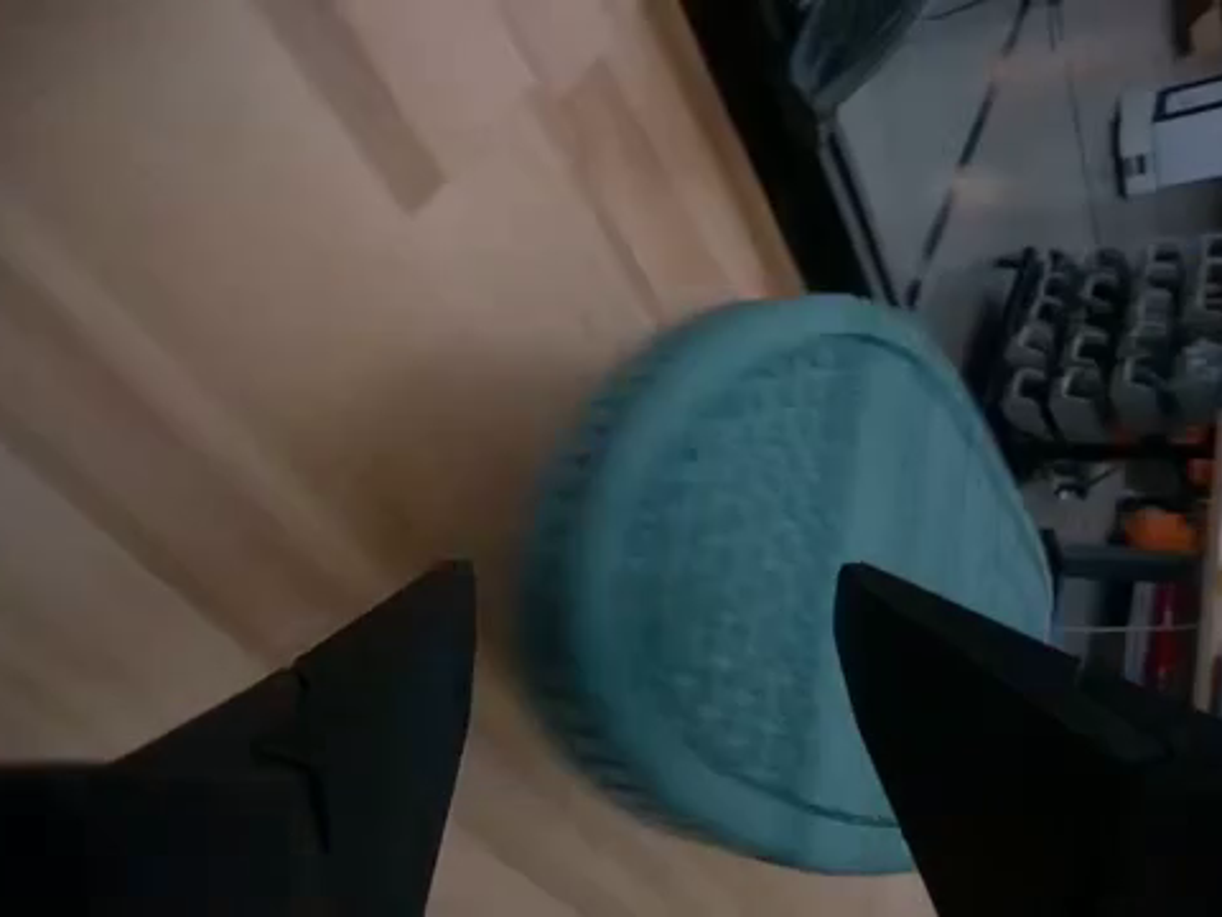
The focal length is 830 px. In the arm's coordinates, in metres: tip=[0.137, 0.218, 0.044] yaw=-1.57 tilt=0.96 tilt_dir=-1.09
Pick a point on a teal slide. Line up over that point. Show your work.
Teal slide: pixel (782, 574)
Spot straight below the gripper: (647, 609)
Error right in the picture ≈ 0.028 m
Error up in the picture ≈ 0.004 m
Picture right, in the arm's axes = (cos(yaw), sin(yaw)) = (cos(-1.57), sin(-1.57)) = (0.001, -1.000)
Picture up, in the arm's axes = (-sin(yaw), cos(yaw)) = (1.000, 0.001)
Move = error right * picture right + error up * picture up = 0.028 * (0.001, -1.000) + 0.004 * (1.000, 0.001) = (0.004, -0.028) m
New position = tip + move = (0.137, 0.218) + (0.004, -0.028) = (0.141, 0.190) m
Length of the move = sqrt(0.004^2 + (-0.028)^2) = 0.028 m
Lined up already (within 0.02 m)? 0.028 >= 0.02, so no
